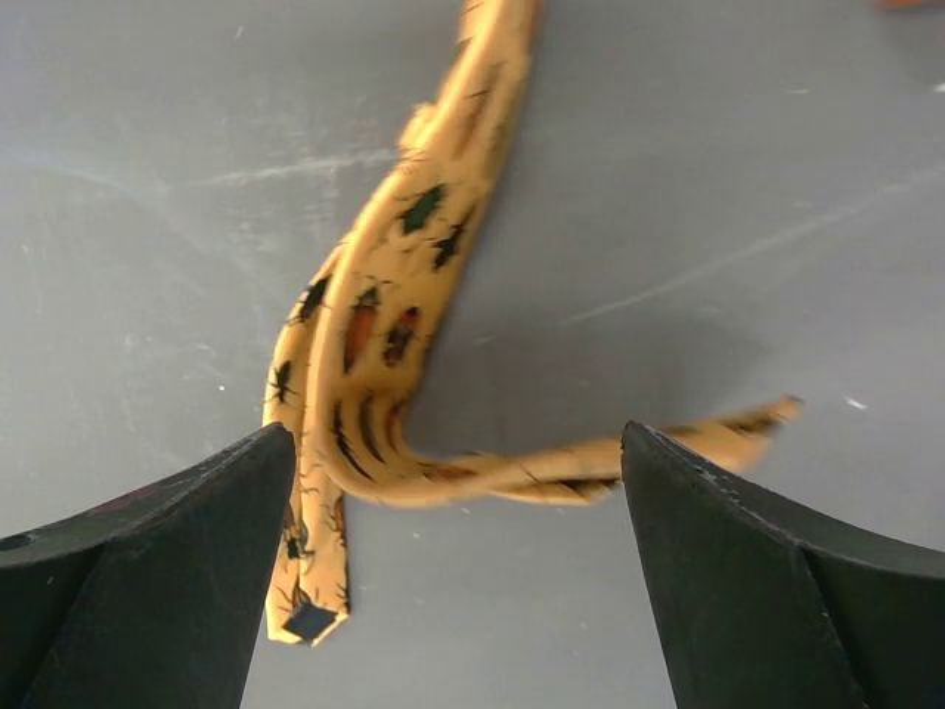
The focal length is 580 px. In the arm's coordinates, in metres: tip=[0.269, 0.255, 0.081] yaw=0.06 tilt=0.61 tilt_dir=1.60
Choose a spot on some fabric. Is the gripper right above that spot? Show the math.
Fabric: pixel (349, 355)
Spot straight below the gripper: (455, 364)
Error right in the image ≈ -0.030 m
Error up in the image ≈ 0.016 m
Image right, in the arm's axes = (cos(yaw), sin(yaw)) = (cos(0.06), sin(0.06)) = (0.998, 0.060)
Image up, in the arm's axes = (-sin(yaw), cos(yaw)) = (-0.060, 0.998)
Move = error right * image right + error up * image up = -0.030 * (0.998, 0.060) + 0.016 * (-0.060, 0.998) = (-0.031, 0.014) m
Target = tip + move = (0.269, 0.255) + (-0.031, 0.014) = (0.238, 0.269) m
Distance to move = sqrt((-0.031)^2 + 0.014^2) = 0.034 m
Lined up (within 0.02 m)? 0.034 >= 0.02, so no
